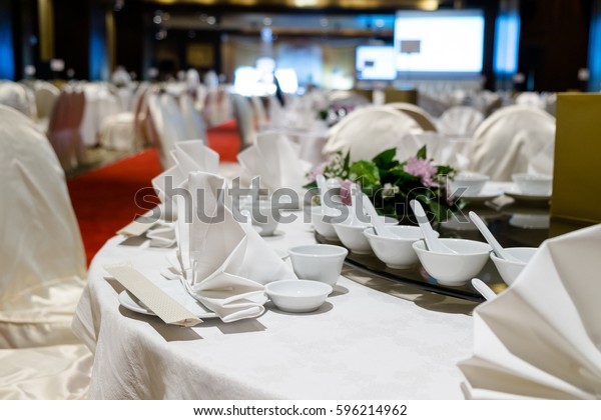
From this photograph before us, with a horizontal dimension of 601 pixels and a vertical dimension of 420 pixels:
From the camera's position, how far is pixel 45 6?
52.2 feet

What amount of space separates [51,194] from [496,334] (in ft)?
5.02

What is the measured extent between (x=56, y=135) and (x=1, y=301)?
612 cm

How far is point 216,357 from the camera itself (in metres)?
0.83

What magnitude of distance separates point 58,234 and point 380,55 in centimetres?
1608

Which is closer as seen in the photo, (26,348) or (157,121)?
(26,348)

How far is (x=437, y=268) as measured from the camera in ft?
3.48

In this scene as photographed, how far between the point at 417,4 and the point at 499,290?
733 inches

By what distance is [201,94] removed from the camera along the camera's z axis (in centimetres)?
1667

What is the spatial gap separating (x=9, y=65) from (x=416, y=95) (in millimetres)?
7102

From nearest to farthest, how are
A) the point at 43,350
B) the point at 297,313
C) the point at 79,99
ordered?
the point at 297,313
the point at 43,350
the point at 79,99

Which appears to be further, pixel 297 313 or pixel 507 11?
pixel 507 11

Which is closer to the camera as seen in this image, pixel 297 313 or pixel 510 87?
pixel 297 313

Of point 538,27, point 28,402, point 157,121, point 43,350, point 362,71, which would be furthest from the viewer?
point 538,27

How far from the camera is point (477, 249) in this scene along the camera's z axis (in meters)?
1.13

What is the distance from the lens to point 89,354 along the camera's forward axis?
161 cm

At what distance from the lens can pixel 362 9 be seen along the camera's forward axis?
1905 centimetres

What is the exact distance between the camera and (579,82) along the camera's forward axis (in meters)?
13.0

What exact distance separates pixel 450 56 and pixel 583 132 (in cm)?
1299

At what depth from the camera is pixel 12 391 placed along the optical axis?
1.43m

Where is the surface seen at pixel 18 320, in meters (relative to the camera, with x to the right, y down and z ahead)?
(-0.70, 0.28, 1.67)

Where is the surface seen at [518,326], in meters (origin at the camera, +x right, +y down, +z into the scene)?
(0.22, 0.12, 0.67)

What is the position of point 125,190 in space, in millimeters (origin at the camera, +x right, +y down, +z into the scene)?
(-1650, -184, 6352)
